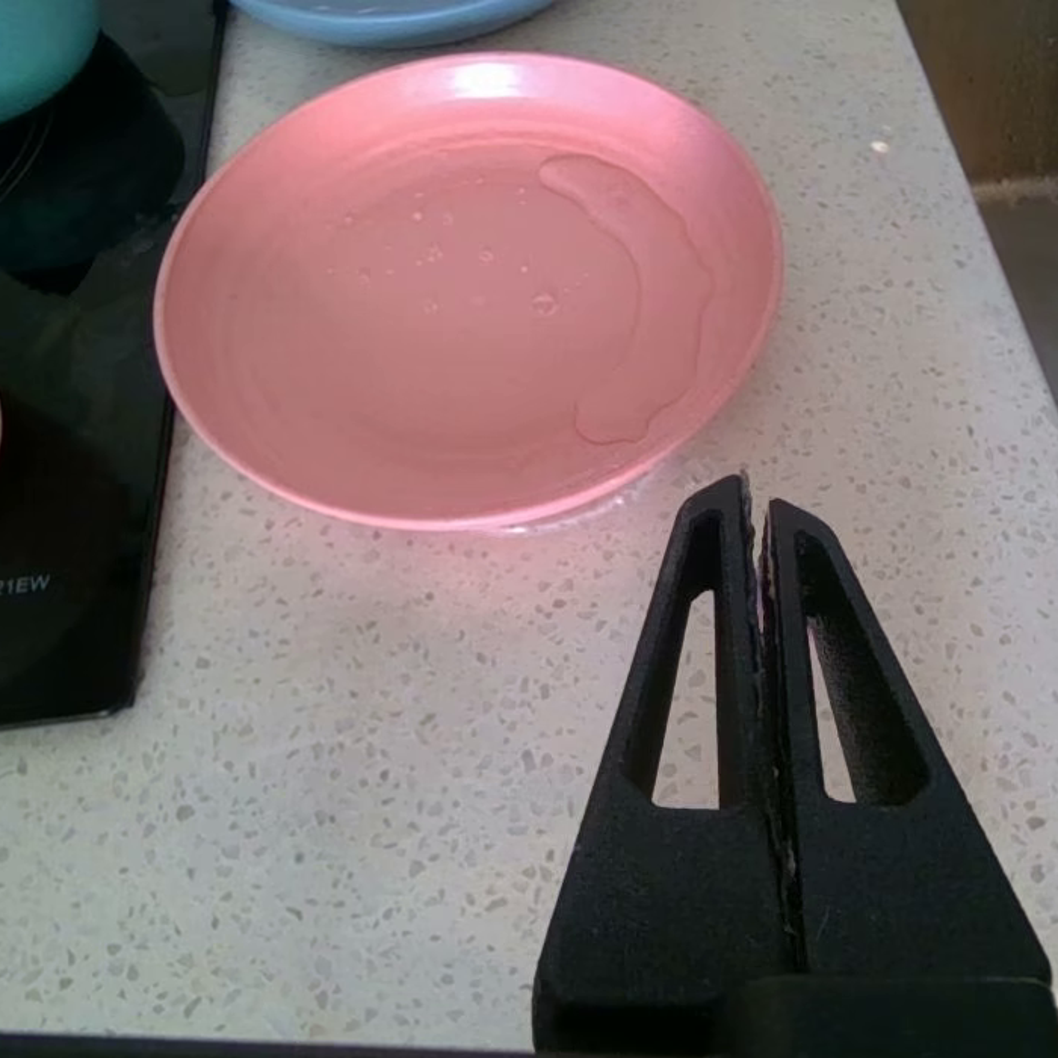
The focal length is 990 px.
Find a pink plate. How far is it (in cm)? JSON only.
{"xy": [470, 281], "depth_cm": 35.8}
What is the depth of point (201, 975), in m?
0.249
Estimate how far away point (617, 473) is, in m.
0.278
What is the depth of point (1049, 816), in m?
0.258
